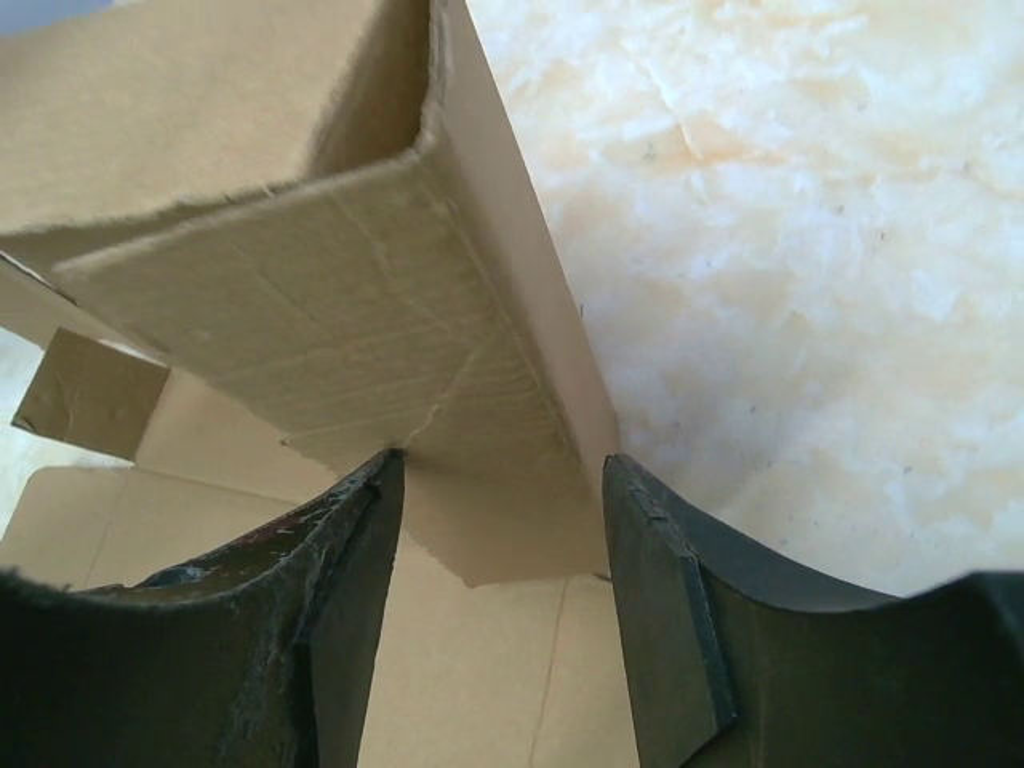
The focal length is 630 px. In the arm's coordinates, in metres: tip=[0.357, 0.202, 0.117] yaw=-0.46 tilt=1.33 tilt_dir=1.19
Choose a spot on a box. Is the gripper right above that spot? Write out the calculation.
Box: at (279, 191)
Where the gripper would land: (542, 512)
Offset right in the picture ≈ -0.010 m
Offset up in the picture ≈ 0.024 m
Picture right, in the arm's axes = (cos(yaw), sin(yaw)) = (cos(-0.46), sin(-0.46)) = (0.896, -0.444)
Picture up, in the arm's axes = (-sin(yaw), cos(yaw)) = (0.444, 0.896)
Move = offset right · picture right + offset up · picture up = -0.010 · (0.896, -0.444) + 0.024 · (0.444, 0.896) = (0.002, 0.026) m
Goal = tip + move = (0.357, 0.202) + (0.002, 0.026) = (0.359, 0.228) m
Length of the move = √(0.002² + 0.026²) = 0.026 m
Lined up (within 0.02 m)? 0.026 ≥ 0.02, so no
